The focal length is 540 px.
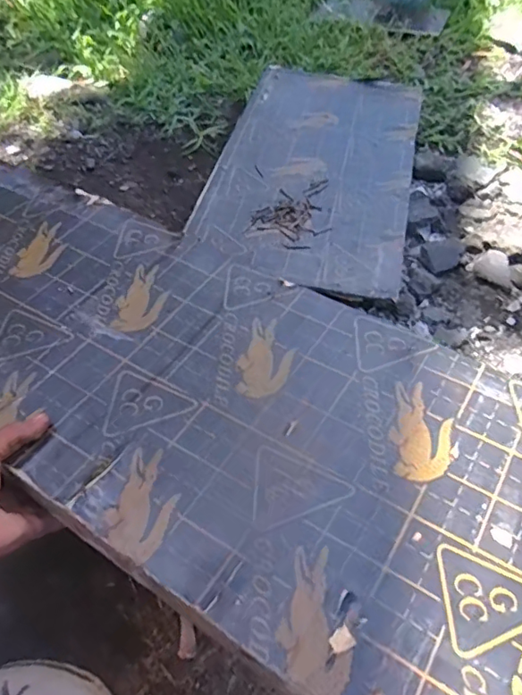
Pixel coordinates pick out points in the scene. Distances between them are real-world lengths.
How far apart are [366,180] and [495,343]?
39.3cm

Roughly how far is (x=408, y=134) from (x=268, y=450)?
0.902 meters

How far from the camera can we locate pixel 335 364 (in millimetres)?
576

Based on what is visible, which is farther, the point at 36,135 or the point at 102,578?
the point at 36,135

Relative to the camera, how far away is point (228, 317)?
0.633m

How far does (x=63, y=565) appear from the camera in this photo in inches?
24.49

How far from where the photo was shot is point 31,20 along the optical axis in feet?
4.806

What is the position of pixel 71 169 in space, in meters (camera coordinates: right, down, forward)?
(-0.363, -0.343, 1.031)

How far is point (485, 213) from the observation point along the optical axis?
101.3 cm

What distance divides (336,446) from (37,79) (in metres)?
1.044

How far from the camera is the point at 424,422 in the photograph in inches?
20.49

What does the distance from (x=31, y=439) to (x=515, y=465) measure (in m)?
0.453

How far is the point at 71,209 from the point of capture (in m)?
0.783

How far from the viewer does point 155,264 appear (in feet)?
2.282

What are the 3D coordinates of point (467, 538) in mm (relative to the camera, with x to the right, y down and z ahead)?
(171, 158, 444)

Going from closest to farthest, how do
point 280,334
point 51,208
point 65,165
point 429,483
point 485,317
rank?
point 429,483 < point 280,334 < point 51,208 < point 485,317 < point 65,165

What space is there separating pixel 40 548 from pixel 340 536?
1.229 feet

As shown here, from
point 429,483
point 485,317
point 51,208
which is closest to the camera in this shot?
point 429,483

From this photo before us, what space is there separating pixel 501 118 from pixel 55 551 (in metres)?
1.294

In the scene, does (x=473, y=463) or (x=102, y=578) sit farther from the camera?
(x=102, y=578)

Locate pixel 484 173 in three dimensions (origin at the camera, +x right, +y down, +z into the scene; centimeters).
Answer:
(45.1, -35.2, 108.5)

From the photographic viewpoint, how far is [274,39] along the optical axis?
1431mm

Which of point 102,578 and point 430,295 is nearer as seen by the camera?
point 102,578
